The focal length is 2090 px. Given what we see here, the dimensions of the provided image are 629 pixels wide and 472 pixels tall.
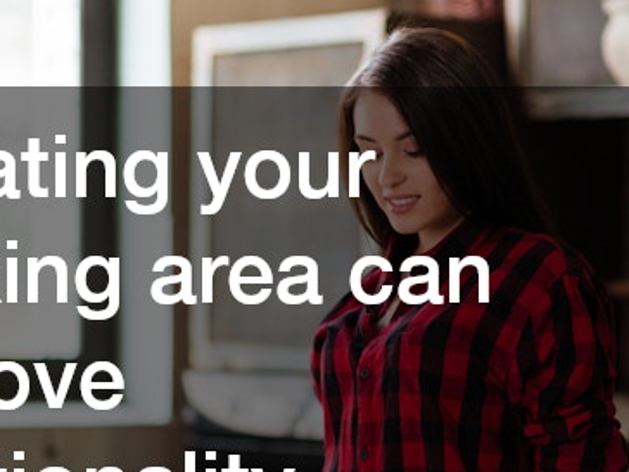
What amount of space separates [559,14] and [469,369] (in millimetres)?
2305

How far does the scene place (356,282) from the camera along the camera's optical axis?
10.5 feet

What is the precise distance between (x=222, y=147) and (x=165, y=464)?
0.92m

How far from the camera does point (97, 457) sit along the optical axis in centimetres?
554

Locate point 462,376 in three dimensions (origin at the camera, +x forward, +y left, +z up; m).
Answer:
(2.90, -0.20, -0.19)

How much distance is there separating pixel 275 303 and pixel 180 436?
660 mm

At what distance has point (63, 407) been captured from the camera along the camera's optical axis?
18.4 ft

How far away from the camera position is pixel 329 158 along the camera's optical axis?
519cm

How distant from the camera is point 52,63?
229 inches

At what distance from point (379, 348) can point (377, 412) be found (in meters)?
0.09

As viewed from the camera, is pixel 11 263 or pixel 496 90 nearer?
pixel 496 90

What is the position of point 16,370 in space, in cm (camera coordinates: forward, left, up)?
(569, 82, -37)

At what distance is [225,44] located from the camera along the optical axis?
212 inches

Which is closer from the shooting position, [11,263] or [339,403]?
[339,403]

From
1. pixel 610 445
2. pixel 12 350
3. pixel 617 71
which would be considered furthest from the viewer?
pixel 12 350

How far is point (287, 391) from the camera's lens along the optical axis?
5089 mm

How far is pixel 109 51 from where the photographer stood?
5.87m

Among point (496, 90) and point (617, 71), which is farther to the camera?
point (617, 71)

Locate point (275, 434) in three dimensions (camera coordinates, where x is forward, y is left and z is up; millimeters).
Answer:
(5107, 95, -488)

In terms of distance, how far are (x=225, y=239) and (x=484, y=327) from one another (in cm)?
254

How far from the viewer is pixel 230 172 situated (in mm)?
5324

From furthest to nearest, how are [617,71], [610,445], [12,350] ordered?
[12,350]
[617,71]
[610,445]

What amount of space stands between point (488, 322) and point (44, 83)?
3152mm
